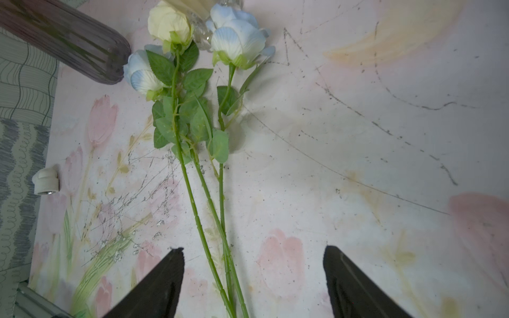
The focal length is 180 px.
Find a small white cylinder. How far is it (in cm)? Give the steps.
Pixel: (47, 182)
Edge pixels: (43, 168), (47, 194)
Size in the image = sqrt((47 - 43)^2 + (194 - 168)^2) = 26 px
True size: about 6.0 cm
Depth = focal length * true size / size in the image = 180 * 6.0 / 26 = 41.5 cm
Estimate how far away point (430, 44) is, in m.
0.17
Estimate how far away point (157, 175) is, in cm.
30.1
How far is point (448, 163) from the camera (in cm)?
15.4
